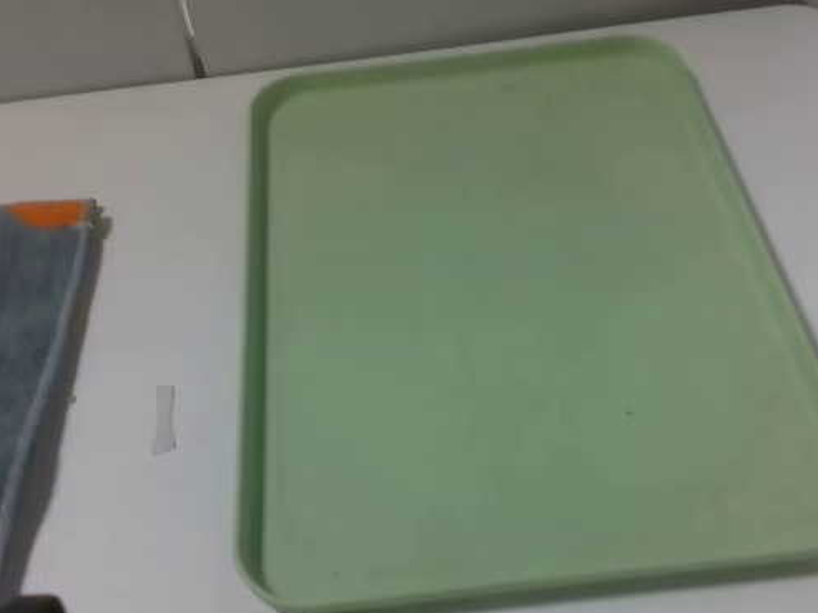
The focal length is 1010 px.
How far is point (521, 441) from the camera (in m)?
0.460
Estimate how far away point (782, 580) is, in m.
0.412
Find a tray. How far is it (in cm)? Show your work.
Location: (534, 372)
Opposite edges: (247, 351), (785, 289)
Size in pixels = √((785 - 247)² + (351 - 289)²) = 542 px
Real size ≈ 26.7 cm
Distance = focal length · real size / size in pixels = 1010 · 26.7 / 542 = 49.8 cm
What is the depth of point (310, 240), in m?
0.548
